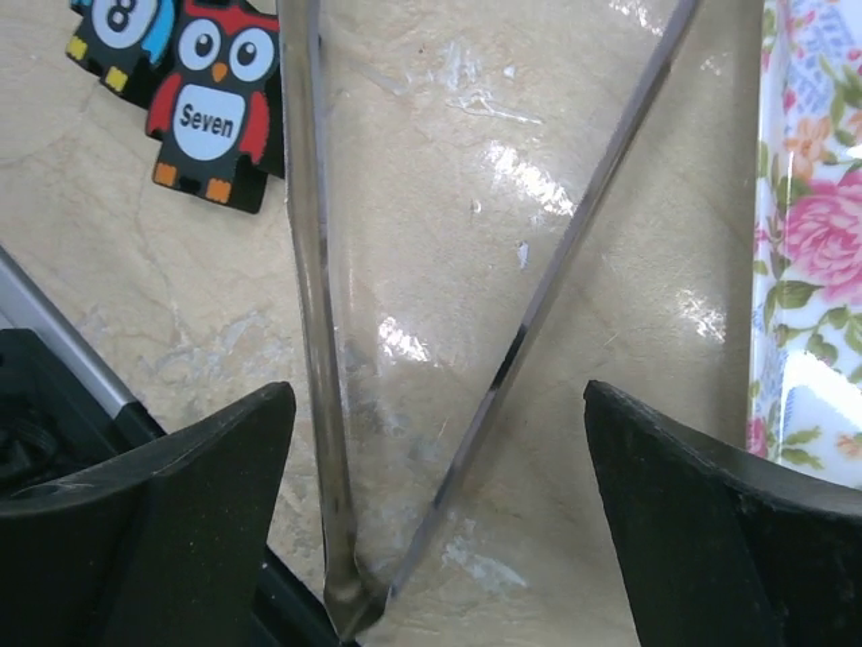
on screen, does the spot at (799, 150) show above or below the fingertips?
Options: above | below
above
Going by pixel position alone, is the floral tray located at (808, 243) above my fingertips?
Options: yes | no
yes
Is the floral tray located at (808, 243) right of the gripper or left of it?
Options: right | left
right
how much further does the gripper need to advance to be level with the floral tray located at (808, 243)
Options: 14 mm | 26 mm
26 mm
